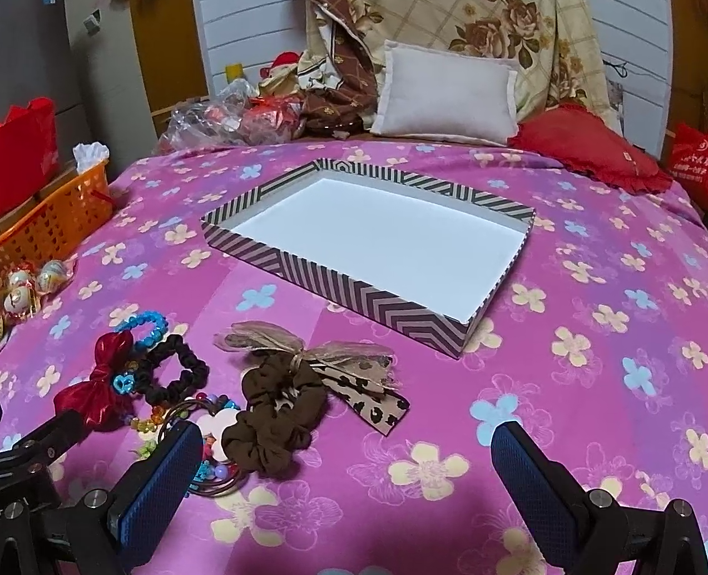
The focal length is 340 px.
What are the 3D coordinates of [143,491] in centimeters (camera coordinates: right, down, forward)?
(-5.1, 4.8, 6.0)

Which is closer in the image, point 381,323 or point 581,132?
point 381,323

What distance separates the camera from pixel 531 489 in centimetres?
7.3

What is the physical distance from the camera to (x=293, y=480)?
6.95 inches

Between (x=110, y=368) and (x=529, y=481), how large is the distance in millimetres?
291

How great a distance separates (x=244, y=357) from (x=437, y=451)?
0.16m

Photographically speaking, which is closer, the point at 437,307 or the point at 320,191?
the point at 437,307

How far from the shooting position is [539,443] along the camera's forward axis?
181mm

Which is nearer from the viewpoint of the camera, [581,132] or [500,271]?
[500,271]

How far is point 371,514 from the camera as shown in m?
0.16

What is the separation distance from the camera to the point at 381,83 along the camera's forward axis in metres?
0.93

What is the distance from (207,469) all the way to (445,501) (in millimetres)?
142

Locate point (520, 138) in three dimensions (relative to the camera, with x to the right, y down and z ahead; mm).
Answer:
(433, -401, 766)

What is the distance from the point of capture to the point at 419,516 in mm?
155

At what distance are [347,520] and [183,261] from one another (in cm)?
34.4

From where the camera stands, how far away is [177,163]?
29.87 inches

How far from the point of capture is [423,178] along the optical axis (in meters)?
0.43

